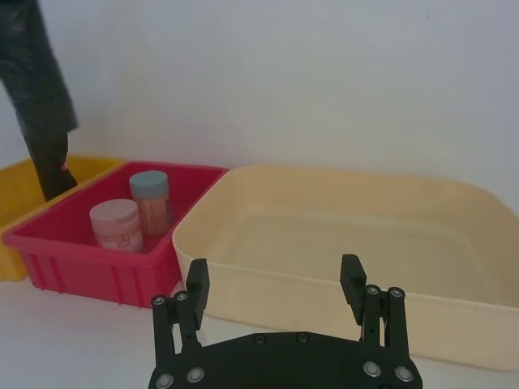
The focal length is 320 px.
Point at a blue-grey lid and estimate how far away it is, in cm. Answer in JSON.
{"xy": [150, 184], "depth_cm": 41.3}
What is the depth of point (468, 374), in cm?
25.6
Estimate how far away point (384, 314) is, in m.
0.14
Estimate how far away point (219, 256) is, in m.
0.41
